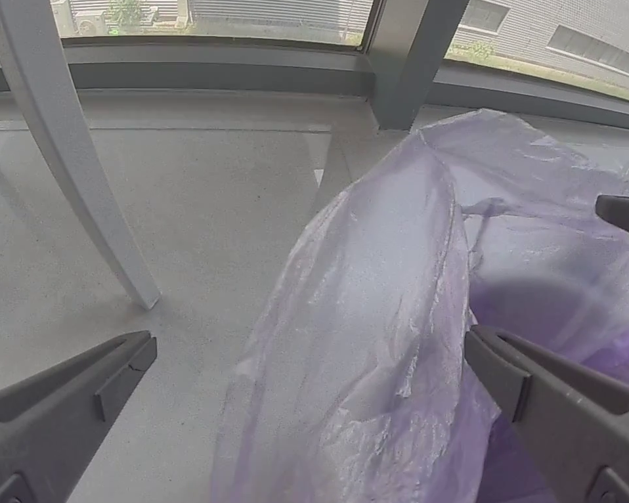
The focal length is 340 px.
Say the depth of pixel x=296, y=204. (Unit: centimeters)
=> Approximately 46.4 centimetres.
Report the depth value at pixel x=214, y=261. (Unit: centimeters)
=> Approximately 40.3 centimetres.
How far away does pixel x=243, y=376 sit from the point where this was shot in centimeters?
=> Approximately 35.0 centimetres.
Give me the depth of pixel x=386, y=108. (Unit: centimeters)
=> Approximately 53.3 centimetres.
